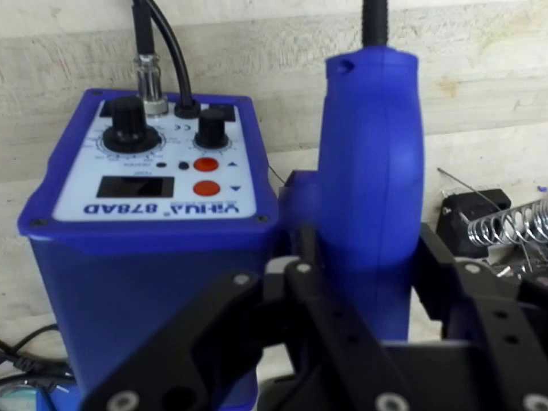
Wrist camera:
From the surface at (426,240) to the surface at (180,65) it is 17 cm.
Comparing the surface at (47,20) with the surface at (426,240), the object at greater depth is the surface at (47,20).
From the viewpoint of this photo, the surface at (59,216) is 16 cm away.
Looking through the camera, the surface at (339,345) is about 9 cm away.
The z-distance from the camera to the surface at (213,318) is 10 cm.
